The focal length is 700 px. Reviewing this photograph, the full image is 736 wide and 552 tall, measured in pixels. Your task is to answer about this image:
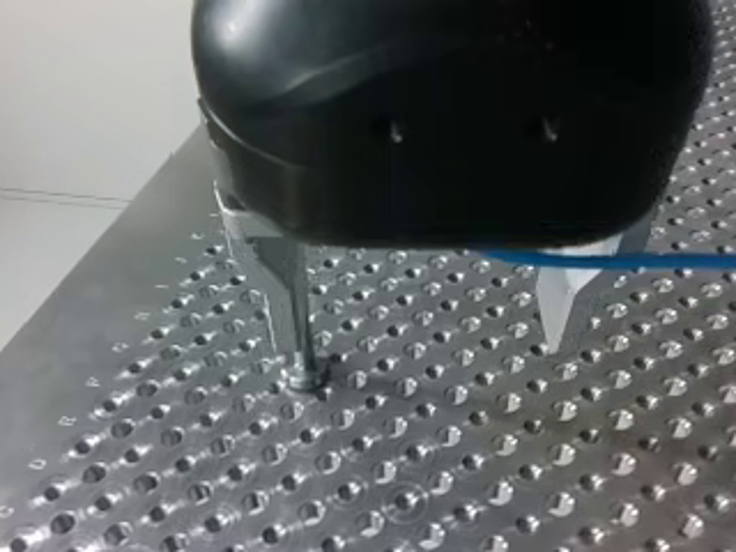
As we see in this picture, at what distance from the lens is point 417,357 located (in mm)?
288

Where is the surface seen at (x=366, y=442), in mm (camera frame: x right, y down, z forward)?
(0, 61, 253)

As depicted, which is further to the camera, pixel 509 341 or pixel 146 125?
pixel 146 125

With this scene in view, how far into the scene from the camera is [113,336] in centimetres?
30.2

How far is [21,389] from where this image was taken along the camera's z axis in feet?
0.921

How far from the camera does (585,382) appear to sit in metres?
0.270

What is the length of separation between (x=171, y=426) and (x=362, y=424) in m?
0.072

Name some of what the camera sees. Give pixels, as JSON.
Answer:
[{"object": "cable", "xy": [670, 263]}]

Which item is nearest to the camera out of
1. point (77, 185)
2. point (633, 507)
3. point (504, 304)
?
point (633, 507)

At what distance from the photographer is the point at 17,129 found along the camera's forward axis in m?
1.523

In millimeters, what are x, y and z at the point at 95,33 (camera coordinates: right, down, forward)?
(-510, -454, 1332)

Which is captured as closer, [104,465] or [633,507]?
[633,507]

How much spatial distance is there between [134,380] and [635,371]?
20.0 centimetres

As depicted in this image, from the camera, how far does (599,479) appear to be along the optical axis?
238 mm

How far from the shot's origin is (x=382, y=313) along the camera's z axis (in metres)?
0.310

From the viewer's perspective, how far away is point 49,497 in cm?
24.1

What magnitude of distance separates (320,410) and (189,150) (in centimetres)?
22.2

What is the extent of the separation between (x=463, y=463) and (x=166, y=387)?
0.397 ft
